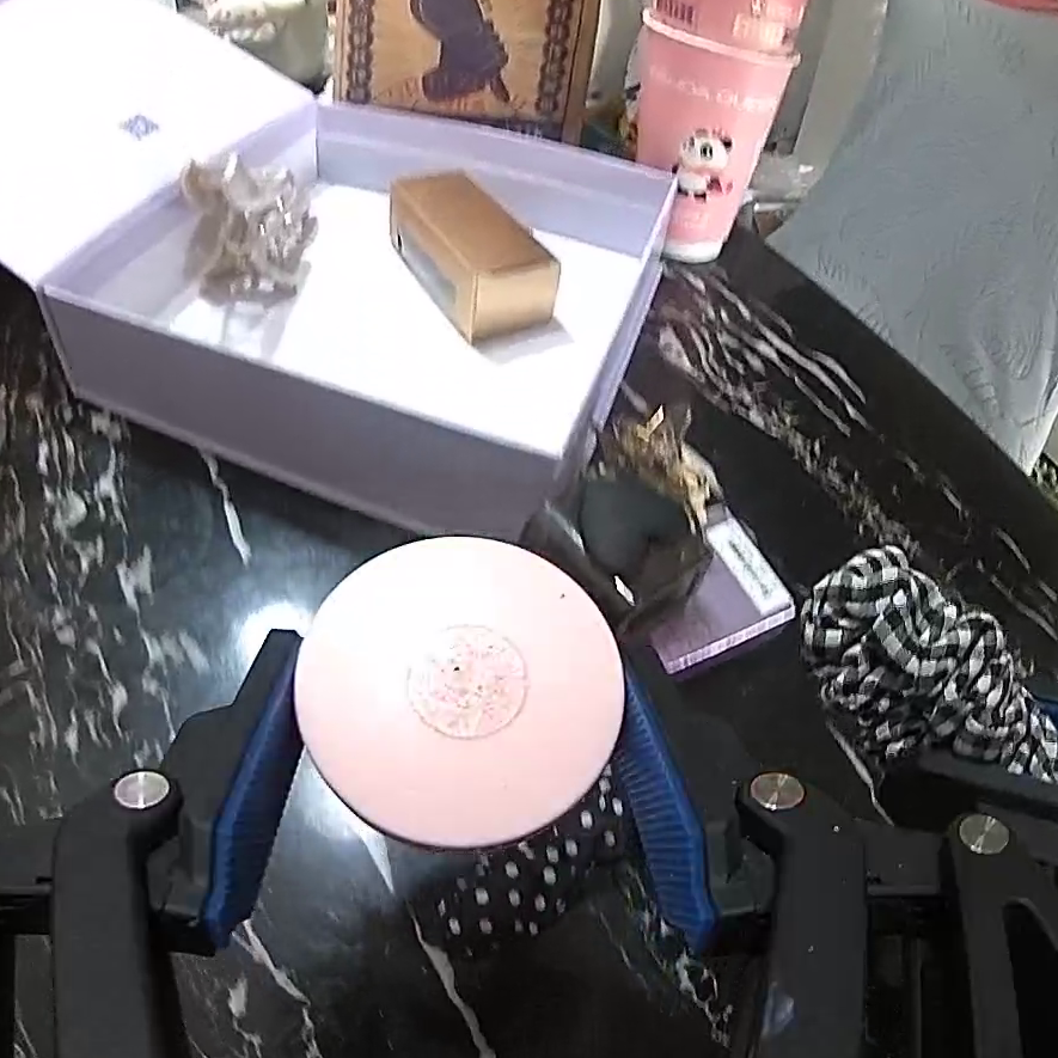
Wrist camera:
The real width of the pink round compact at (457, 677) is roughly 49 millimeters.
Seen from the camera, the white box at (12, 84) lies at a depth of 304 millimeters.
